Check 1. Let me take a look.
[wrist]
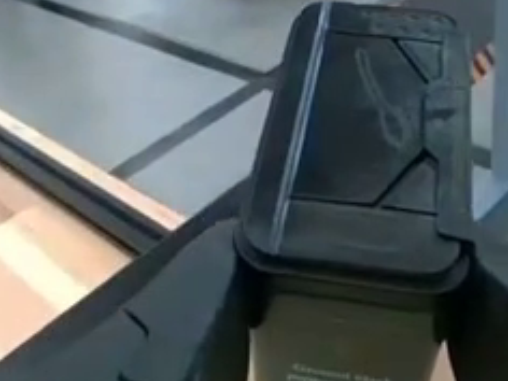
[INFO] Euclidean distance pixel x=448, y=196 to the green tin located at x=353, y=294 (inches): 0.7
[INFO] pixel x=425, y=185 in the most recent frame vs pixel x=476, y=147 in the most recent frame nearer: pixel x=425, y=185 in the most recent frame
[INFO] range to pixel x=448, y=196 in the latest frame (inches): 3.7
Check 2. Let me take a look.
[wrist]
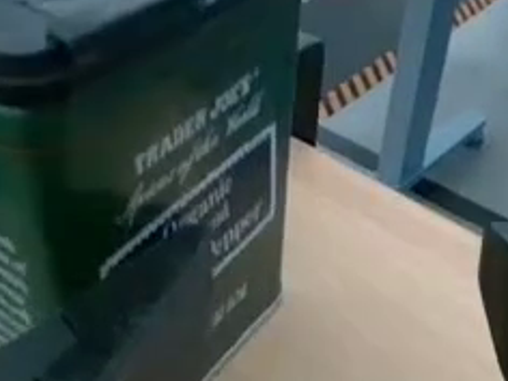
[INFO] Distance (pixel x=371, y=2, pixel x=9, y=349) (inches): 98.3
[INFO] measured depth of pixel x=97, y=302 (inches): 3.1
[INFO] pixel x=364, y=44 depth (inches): 86.0
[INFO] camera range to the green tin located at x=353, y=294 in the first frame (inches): 3.6
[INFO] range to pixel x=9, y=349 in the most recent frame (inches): 2.7
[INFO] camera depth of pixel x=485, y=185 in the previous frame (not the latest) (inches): 60.3
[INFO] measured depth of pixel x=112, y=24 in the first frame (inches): 105.9
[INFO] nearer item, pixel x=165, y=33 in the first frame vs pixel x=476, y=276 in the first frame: pixel x=476, y=276 in the first frame
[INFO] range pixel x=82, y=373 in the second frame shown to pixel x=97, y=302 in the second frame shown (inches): 0.6
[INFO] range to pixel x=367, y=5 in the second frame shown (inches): 95.0
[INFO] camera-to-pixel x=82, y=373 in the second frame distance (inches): 2.5
